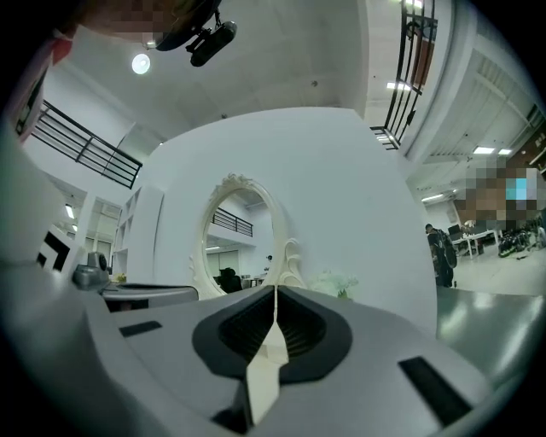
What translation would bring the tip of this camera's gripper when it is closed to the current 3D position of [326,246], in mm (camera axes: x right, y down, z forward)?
(211, 48, 381)

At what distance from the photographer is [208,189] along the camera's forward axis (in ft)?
2.68

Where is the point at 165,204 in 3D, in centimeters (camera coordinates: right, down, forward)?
(-108.5, -16.3, 103.8)

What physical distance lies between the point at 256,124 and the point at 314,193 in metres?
0.81

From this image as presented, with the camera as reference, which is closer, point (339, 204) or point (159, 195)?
point (339, 204)

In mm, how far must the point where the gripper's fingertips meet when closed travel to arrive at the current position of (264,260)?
469

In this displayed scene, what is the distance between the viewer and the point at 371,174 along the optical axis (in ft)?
1.72

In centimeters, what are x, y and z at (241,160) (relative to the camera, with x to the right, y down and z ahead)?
(-21.9, -40.1, 78.8)

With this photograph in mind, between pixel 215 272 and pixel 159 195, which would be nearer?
pixel 215 272

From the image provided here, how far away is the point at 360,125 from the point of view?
2.067 ft

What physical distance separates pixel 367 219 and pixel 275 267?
42.6cm

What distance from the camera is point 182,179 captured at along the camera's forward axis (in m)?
1.02

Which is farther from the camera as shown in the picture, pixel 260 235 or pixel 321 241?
pixel 260 235

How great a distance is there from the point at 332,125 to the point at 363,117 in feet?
14.77

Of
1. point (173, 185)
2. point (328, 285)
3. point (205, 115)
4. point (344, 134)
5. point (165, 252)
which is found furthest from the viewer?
point (205, 115)

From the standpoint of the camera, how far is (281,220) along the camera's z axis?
0.54 metres

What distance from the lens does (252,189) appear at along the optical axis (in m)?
0.66

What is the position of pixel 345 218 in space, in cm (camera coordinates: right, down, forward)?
(29.7, -1.2, 50.0)

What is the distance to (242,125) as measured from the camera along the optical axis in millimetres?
964

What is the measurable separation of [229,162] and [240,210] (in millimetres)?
396

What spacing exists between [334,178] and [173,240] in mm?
1146

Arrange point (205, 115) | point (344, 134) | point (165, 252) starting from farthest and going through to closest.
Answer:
point (205, 115), point (165, 252), point (344, 134)

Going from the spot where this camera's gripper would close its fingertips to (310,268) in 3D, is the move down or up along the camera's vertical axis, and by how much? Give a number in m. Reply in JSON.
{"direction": "down", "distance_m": 0.132}

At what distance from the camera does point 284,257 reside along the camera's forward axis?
0.49 meters

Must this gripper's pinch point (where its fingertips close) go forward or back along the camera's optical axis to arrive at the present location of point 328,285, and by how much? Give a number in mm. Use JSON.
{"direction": "forward", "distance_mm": 215}

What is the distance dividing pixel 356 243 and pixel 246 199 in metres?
0.57

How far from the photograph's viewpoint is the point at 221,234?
0.69 m
